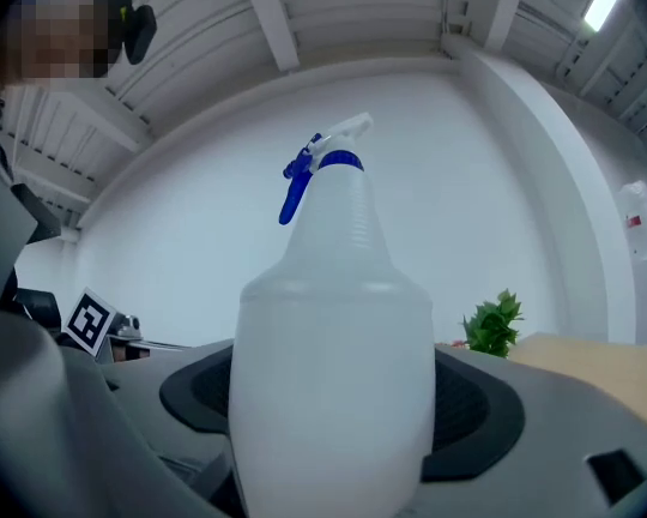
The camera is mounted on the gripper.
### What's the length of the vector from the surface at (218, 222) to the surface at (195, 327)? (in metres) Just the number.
0.824

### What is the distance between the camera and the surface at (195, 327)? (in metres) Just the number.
1.177

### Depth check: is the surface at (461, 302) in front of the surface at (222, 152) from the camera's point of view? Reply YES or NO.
YES

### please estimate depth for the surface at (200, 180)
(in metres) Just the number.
1.420

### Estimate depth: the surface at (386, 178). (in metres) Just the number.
1.118

